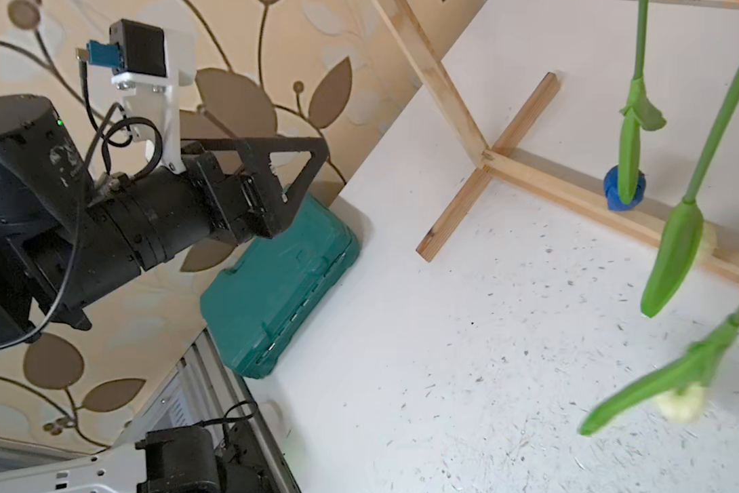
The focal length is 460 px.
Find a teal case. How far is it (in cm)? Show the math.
Location: (258, 300)
Endpoints: (220, 354), (330, 212)
Size in pixels = √((330 − 220)² + (354 − 212)²) = 180 px
Real size ≈ 24.7 cm
Distance = focal length × real size ÷ size in pixels = 460 × 24.7 ÷ 180 = 63.1 cm
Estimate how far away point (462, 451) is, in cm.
45.2
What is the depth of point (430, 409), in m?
0.49
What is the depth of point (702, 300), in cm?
39.0
